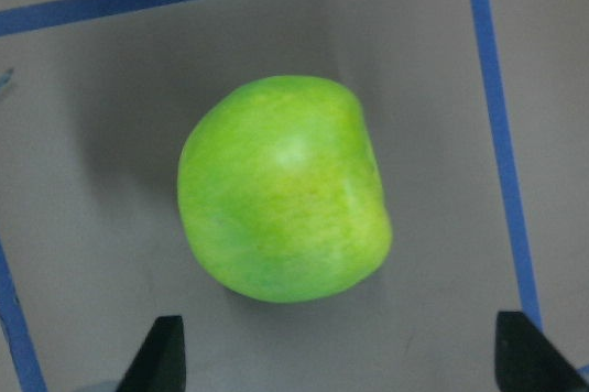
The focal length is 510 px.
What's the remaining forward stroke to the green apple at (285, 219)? 2.4 centimetres.
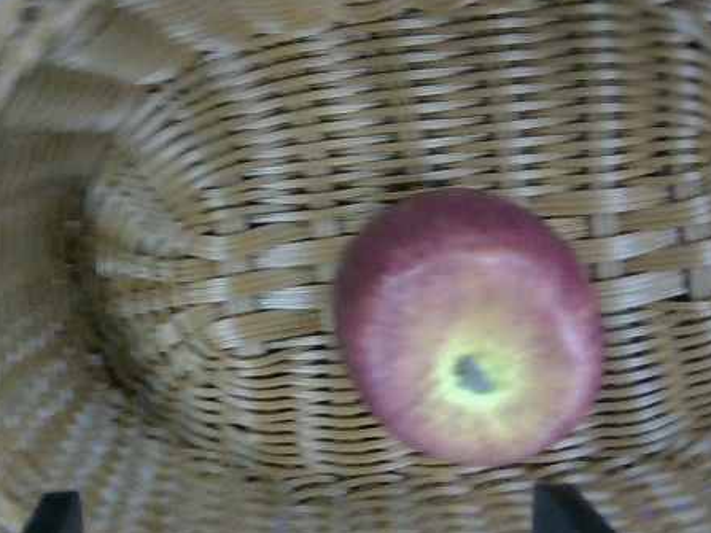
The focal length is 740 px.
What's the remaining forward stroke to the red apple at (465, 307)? 3.5 centimetres.
